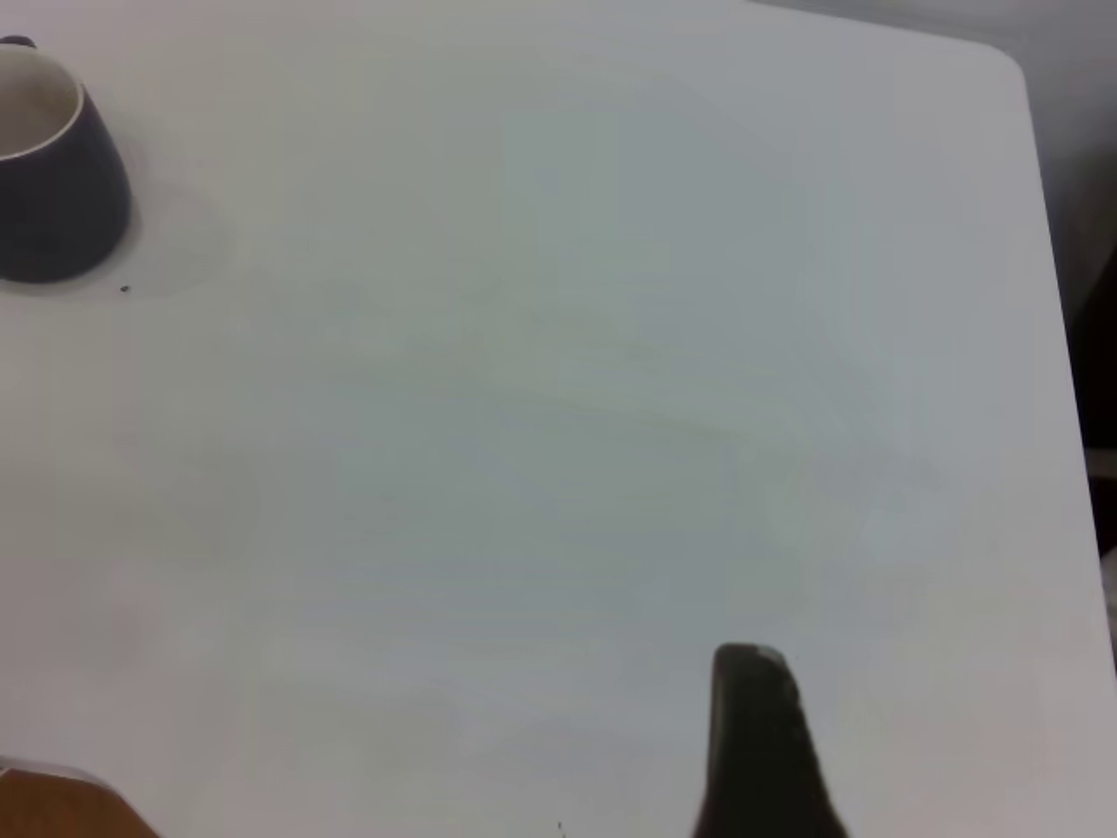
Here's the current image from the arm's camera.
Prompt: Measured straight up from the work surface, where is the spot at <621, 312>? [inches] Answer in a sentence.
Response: Its height is 0.0 in.

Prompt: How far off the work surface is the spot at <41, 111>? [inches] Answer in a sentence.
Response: It's 2.4 in up.

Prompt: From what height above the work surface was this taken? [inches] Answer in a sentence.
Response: It's 18.3 in up.

